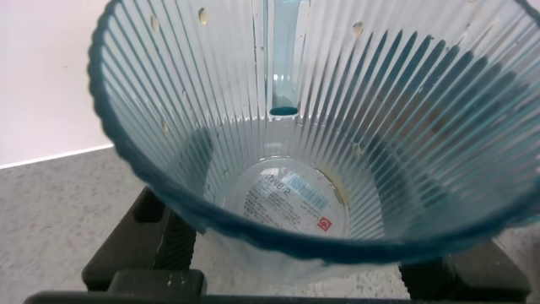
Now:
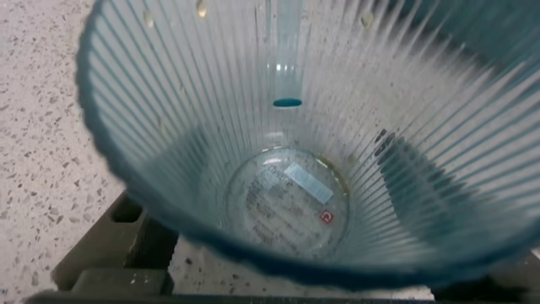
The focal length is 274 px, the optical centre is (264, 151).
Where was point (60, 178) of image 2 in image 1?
hidden
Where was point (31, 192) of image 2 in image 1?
hidden
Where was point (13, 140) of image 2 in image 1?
hidden
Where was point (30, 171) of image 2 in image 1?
hidden
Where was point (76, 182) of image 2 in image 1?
hidden
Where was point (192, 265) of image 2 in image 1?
out of view
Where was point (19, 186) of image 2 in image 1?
hidden
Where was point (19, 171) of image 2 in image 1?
hidden
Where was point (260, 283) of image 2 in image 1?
out of view
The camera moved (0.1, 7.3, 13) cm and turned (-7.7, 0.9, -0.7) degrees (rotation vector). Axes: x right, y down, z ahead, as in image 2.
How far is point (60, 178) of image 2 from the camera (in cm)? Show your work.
Same point in image 1: hidden, so can't triangulate
Depth ≈ 14.7 cm
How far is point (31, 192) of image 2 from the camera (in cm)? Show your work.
Same point in image 1: hidden, so can't triangulate
Depth ≈ 14.3 cm
